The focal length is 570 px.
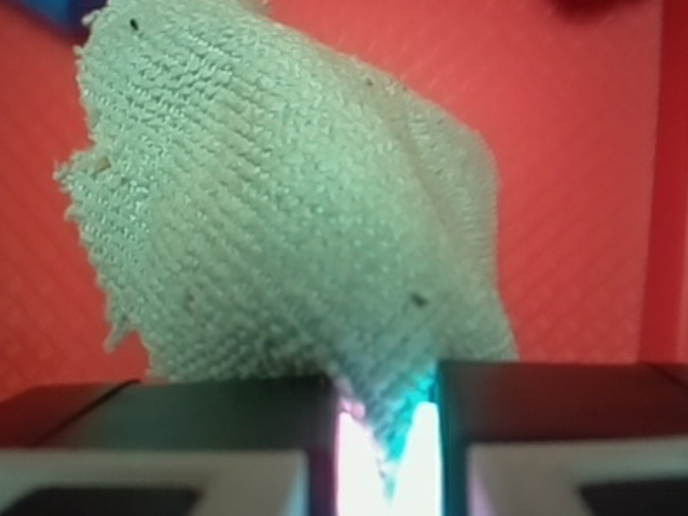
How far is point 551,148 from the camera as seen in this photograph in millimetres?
215

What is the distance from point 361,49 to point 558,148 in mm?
85

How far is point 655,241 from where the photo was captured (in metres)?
0.214

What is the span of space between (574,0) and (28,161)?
21.2cm

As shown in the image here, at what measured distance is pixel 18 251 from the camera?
0.205 m

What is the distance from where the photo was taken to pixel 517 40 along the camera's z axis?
0.209 m

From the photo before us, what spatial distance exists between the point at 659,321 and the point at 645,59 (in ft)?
0.335

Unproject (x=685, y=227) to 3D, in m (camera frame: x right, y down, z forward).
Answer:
(0.125, -0.010, 0.202)

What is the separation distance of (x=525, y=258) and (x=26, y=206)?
18.5cm

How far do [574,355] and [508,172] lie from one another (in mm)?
77

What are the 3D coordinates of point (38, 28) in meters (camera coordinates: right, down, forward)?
(-0.109, -0.081, 0.195)

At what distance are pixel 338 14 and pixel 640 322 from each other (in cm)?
16.7

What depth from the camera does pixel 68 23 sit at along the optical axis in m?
0.183

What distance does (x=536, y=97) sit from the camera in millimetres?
212

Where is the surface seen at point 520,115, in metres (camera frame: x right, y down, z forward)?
(0.067, -0.054, 0.212)

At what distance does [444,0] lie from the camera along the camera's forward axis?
0.205 m

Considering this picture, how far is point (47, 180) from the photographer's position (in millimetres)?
203

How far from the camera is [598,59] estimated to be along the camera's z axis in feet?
0.693
